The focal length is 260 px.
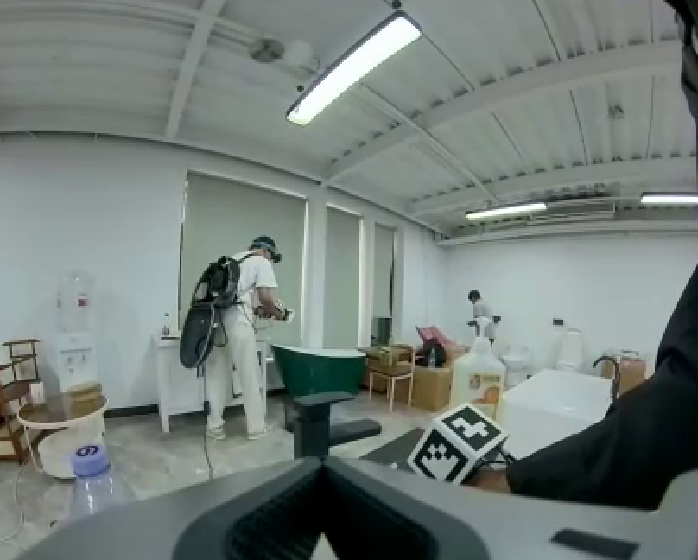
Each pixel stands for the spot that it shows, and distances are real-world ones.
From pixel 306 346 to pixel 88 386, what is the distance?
7.807 feet

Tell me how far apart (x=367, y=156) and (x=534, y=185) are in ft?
6.989

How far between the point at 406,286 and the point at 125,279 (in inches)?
158.01

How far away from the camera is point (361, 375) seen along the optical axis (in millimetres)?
3000

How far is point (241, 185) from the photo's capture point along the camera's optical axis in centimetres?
284.4

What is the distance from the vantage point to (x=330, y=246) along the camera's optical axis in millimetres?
3616

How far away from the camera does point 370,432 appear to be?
1.285 ft

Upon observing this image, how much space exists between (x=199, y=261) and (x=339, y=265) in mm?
1870

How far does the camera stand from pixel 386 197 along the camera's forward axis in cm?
405.2

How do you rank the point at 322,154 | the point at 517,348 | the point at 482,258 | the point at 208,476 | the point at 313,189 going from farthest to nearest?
the point at 482,258 > the point at 517,348 > the point at 313,189 > the point at 322,154 > the point at 208,476

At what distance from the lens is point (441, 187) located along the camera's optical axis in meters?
3.837

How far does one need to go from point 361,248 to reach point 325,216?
0.774 meters

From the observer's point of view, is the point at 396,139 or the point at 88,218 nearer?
the point at 88,218

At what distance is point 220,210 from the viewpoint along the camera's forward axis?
2.651 metres

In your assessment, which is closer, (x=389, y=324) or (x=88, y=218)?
(x=88, y=218)

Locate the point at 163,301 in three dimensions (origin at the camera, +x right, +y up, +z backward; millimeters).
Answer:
(-1760, -146, -2124)

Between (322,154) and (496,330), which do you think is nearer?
(322,154)

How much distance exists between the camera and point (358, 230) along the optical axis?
13.169 ft

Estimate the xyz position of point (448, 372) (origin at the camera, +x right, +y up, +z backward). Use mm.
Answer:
(1108, -974, -2668)

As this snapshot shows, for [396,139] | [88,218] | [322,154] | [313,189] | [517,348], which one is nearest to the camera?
[88,218]

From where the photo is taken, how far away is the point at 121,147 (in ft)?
6.343

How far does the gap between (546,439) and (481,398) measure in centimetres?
131.9

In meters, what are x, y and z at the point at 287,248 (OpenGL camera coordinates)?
(-0.748, 0.408, -3.197)
